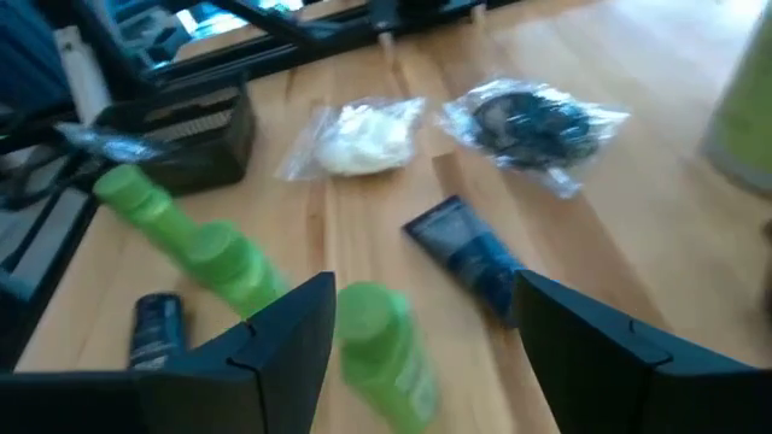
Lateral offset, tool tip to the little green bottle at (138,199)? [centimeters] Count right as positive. -15.1
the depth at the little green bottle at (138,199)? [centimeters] 21.2
